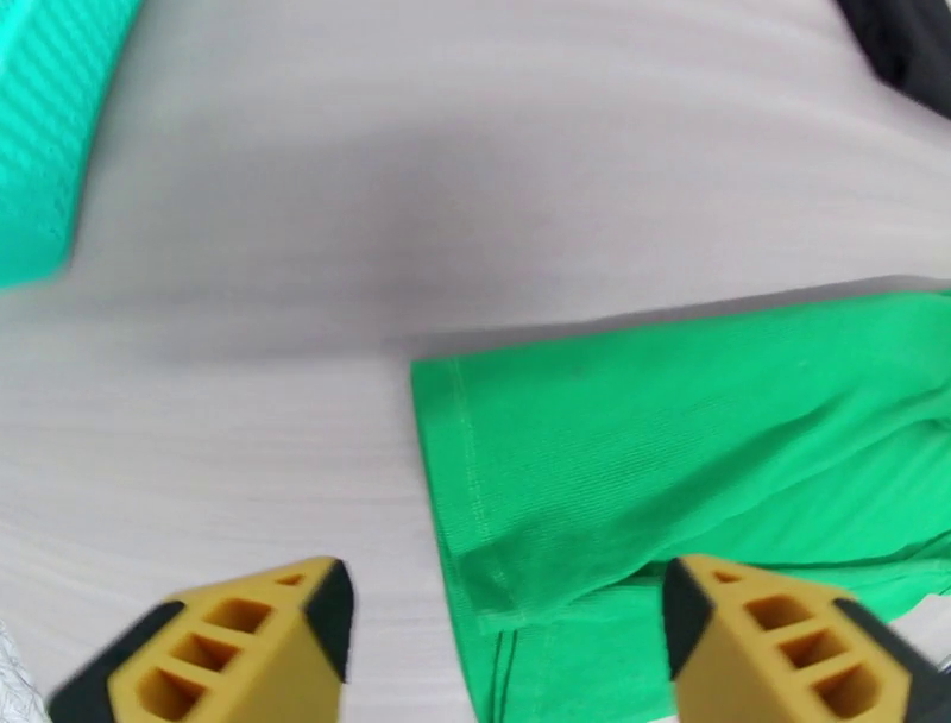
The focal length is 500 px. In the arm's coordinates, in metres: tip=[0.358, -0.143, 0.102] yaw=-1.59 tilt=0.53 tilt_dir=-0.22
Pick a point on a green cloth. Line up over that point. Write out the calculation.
Green cloth: at (778, 438)
Spot straight below the gripper: (466, 492)
Error right in the image ~ 0.141 m
Error up in the image ~ 0.014 m
Image right, in the arm's axes = (cos(yaw), sin(yaw)) = (cos(-1.59), sin(-1.59)) = (-0.019, -1.000)
Image up, in the arm's axes = (-sin(yaw), cos(yaw)) = (1.000, -0.019)
Move = error right * image right + error up * image up = 0.141 * (-0.019, -1.000) + 0.014 * (1.000, -0.019) = (0.011, -0.141) m
Target = tip + move = (0.358, -0.143) + (0.011, -0.141) = (0.369, -0.284) m
Distance to move = sqrt(0.011**2 + (-0.141)**2) = 0.141 m
Lined up before the move (within 0.02 m)? 0.141 >= 0.02, so no
